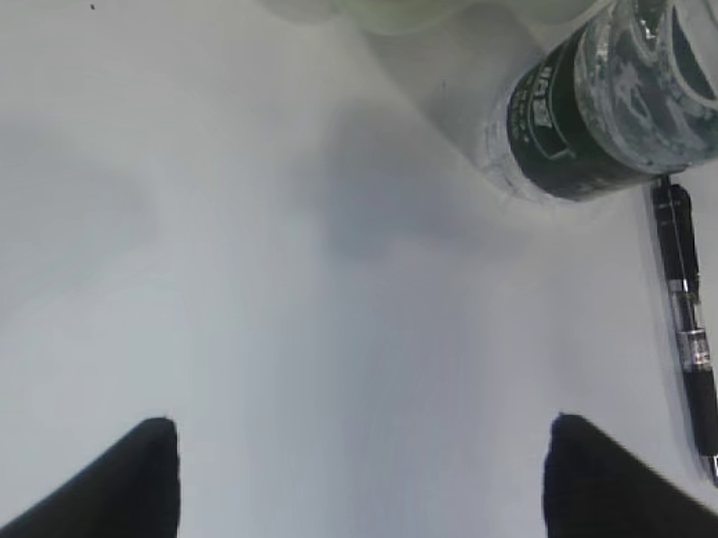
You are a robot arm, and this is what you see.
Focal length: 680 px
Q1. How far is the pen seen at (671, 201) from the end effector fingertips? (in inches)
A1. 9.6 inches

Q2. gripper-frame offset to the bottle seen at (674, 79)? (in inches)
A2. 3.2 inches to the right, 2.3 inches up and 3.3 inches forward

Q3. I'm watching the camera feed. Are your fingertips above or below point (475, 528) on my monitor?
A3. above

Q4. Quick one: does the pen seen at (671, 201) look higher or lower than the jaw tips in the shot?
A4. higher

